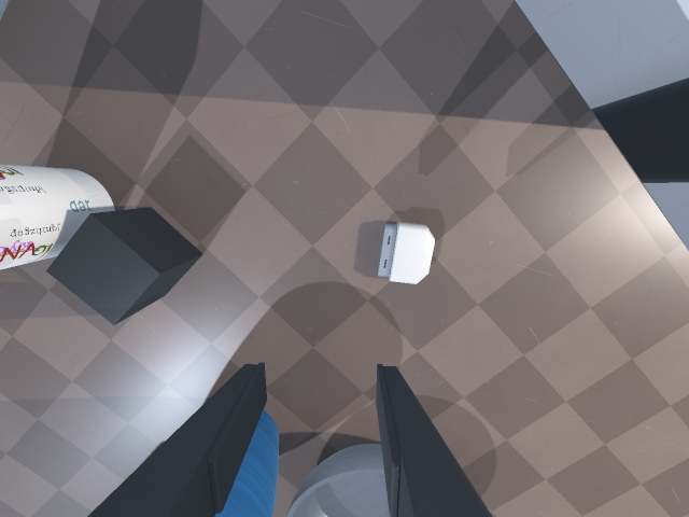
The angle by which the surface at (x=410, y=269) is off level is 0°.
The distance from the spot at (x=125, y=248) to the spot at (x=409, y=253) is 143 millimetres.
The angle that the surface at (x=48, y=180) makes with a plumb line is 0°.
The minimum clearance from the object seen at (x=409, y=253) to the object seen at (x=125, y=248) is 108 millimetres.
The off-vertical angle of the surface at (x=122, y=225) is 0°.
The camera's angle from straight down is 15°.
